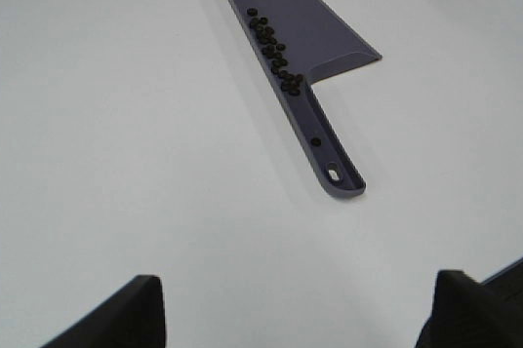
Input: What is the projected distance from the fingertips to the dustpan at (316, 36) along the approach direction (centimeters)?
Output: 39.6
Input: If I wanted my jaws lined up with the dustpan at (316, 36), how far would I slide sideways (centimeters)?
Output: 2.6 right
